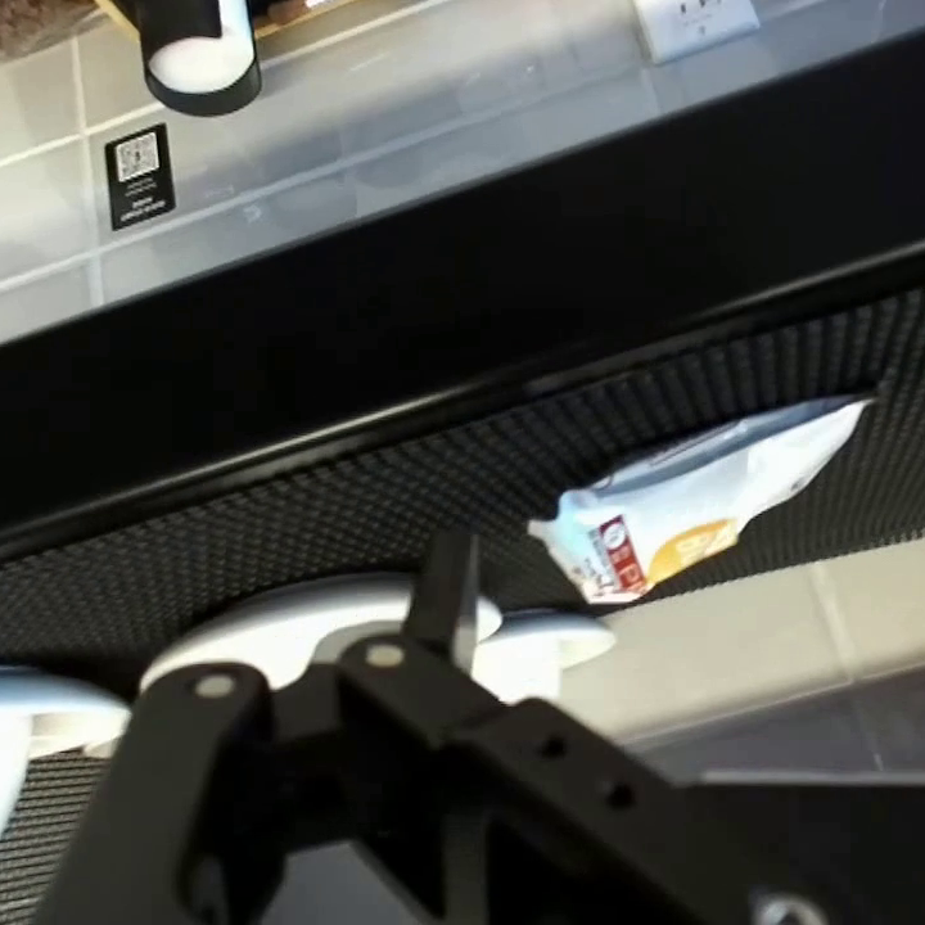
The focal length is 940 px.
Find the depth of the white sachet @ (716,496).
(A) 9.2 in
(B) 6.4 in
A
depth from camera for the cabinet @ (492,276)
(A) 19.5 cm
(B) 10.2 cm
A
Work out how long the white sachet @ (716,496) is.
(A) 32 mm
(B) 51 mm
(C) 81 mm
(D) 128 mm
C
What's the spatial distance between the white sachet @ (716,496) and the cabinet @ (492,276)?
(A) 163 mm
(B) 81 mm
B
